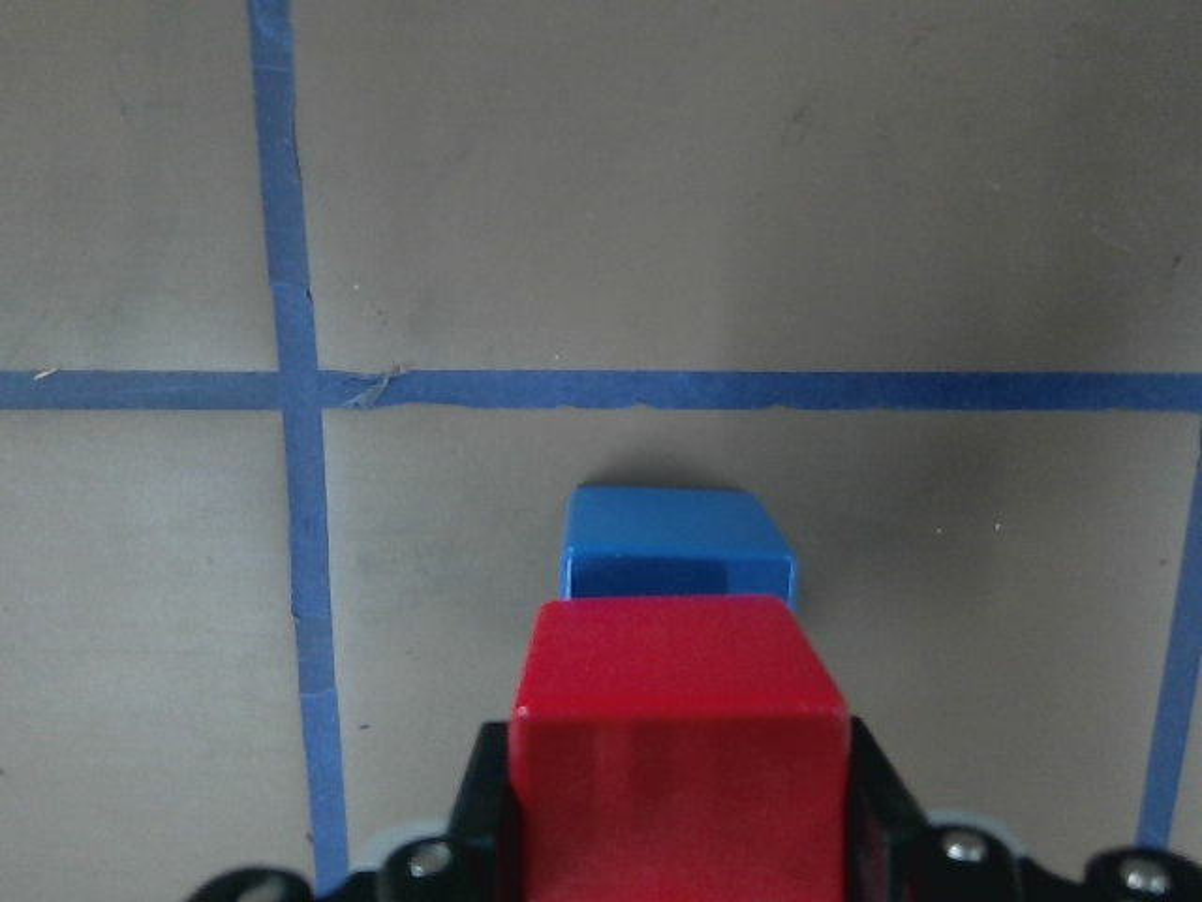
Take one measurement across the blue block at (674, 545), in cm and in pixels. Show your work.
Physical span ≈ 4.8 cm
Edges: (566, 541), (791, 550)
Apparent span = √((791 - 566)² + (550 - 541)²) = 225 px
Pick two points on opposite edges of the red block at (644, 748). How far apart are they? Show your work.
Physical span ≈ 4.9 cm
Edges: (509, 748), (847, 748)
Apparent span = 847 - 509 = 338 px
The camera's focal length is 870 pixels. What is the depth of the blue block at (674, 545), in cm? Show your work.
Distance = focal length · physical span / apparent span = 870 · 4.8 / 225 = 18.6 cm
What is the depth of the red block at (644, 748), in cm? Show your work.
Distance = focal length · physical span / apparent span = 870 · 4.9 / 338 = 12.6 cm
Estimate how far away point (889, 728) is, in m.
0.243
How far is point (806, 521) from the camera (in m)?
0.230
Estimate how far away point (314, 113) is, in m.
0.208
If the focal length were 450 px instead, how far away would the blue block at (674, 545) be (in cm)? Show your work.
Distance = focal length · physical span / apparent span = 450 · 4.8 / 225 = 9.6 cm
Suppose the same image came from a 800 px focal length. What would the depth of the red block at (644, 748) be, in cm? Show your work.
Distance = focal length · physical span / apparent span = 800 · 4.9 / 338 = 11.6 cm
